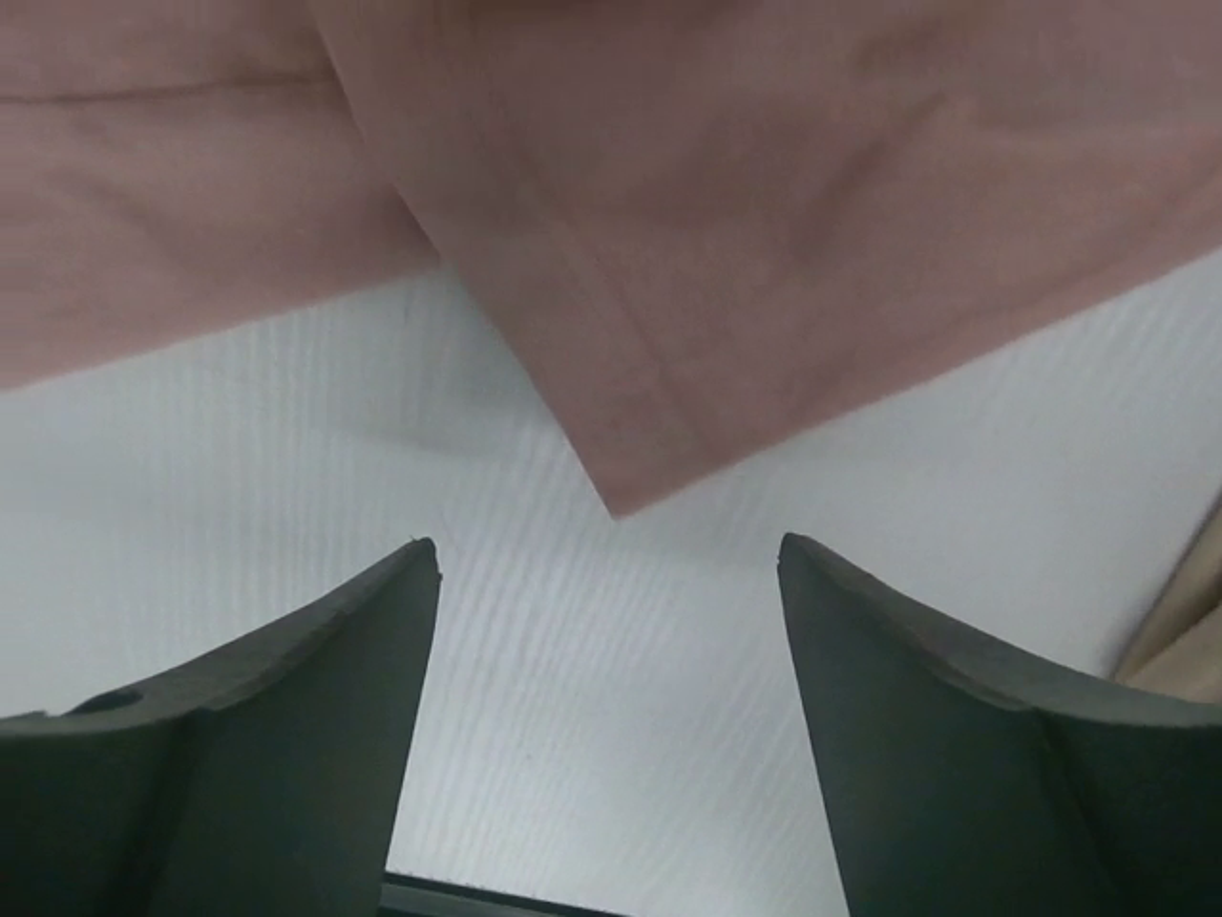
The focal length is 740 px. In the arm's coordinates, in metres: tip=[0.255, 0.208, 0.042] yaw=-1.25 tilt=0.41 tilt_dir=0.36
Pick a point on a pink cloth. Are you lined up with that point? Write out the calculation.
Pink cloth: pixel (736, 218)
Spot straight below the gripper: (608, 478)
Gap right in the image ≈ 0.027 m
Gap up in the image ≈ 0.059 m
Image right, in the arm's axes = (cos(yaw), sin(yaw)) = (cos(-1.25), sin(-1.25)) = (0.315, -0.949)
Image up, in the arm's axes = (-sin(yaw), cos(yaw)) = (0.949, 0.315)
Move = gap right · image right + gap up · image up = 0.027 · (0.315, -0.949) + 0.059 · (0.949, 0.315) = (0.064, -0.007) m
Target = tip + move = (0.255, 0.208) + (0.064, -0.007) = (0.319, 0.201) m
Length of the move = √(0.064² + (-0.007)²) = 0.064 m
Lined up (within 0.02 m)? 0.064 ≥ 0.02, so no
